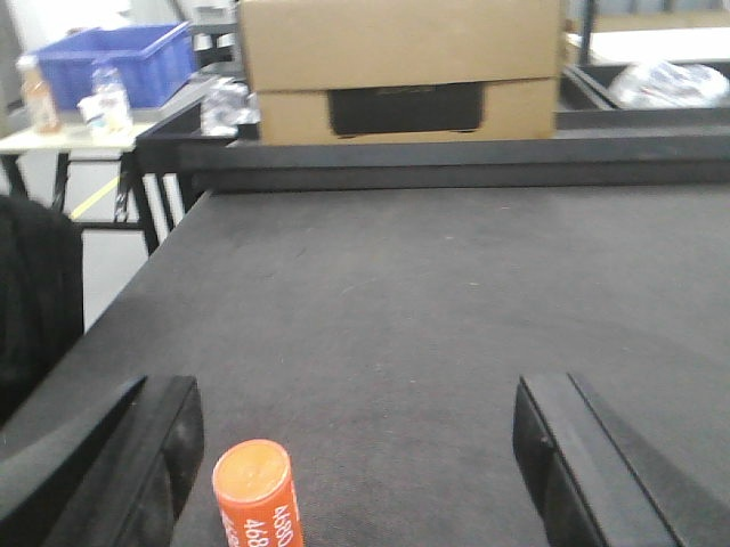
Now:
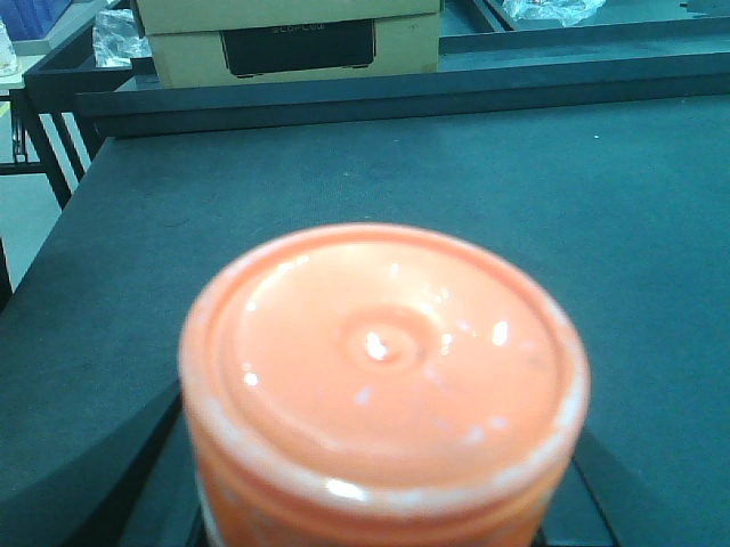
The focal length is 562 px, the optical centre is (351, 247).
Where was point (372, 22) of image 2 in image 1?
[483, 85]
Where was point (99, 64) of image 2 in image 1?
[205, 133]
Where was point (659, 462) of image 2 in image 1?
out of view
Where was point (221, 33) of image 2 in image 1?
[328, 93]
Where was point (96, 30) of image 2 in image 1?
[206, 102]
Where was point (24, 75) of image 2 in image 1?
[136, 138]
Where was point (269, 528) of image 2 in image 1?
out of view
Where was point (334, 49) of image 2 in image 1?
[442, 112]
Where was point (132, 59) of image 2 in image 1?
[237, 126]
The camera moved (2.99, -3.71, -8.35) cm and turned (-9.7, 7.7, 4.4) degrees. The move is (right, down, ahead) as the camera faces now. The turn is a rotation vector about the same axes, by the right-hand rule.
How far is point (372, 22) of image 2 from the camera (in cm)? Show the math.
Same point in image 1: (483, 85)
Lens distortion: small
Corrected for the turn = (483, 85) rotated by (9.7, -7.7, -4.4) degrees = (394, -27)
Parallax in y = -27 - 22 = -49 px
Pixels from centre = -27 - 247 = -274 px
Depth = (focal length · move down - pixels from centre · move ahead) / parallax = (562 · (-3.71) - (-274) · (-8.35)) / (-49) = (-2085.02 - 2287.9) / (-49) = -4372.92 / (-49) = 89.2 cm
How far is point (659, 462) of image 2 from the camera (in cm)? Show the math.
Same point in image 1: out of view, so can't triangulate
Depth ≈ 45.4 cm
